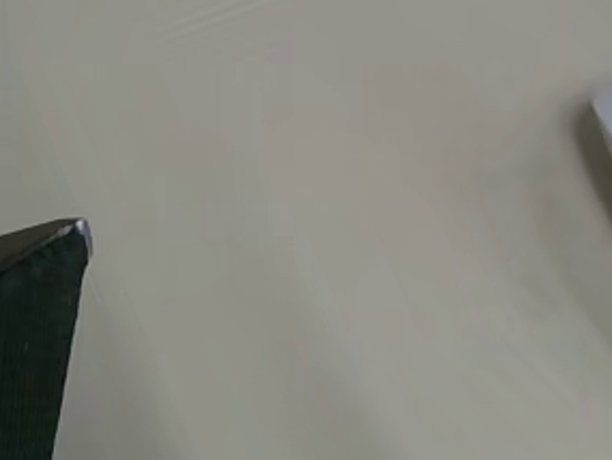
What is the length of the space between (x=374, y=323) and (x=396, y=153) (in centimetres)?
6.1

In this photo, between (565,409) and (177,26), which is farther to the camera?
(177,26)

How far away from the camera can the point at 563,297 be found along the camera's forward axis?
23.6cm

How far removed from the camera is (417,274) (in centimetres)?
24.5

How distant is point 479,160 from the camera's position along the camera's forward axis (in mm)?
265

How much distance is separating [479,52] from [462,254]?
84 millimetres

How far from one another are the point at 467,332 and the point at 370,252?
0.121ft

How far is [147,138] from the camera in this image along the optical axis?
0.284 m

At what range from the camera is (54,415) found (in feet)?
0.295

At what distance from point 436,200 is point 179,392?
0.095m

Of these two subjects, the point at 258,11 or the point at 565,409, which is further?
the point at 258,11

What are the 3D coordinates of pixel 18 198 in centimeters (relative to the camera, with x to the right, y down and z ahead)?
(-9.4, -1.0, 27.5)

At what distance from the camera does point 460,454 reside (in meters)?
0.214

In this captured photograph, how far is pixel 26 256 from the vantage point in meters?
0.083

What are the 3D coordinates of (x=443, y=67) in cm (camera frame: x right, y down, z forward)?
(4.7, -5.6, 29.0)

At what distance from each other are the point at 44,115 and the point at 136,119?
0.035 meters

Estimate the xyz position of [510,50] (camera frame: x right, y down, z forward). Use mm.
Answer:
(71, -62, 292)

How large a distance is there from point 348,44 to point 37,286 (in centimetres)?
23.3

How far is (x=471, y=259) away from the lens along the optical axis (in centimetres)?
24.6

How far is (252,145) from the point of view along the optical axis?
27.8 cm

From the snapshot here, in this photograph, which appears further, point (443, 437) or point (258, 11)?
point (258, 11)
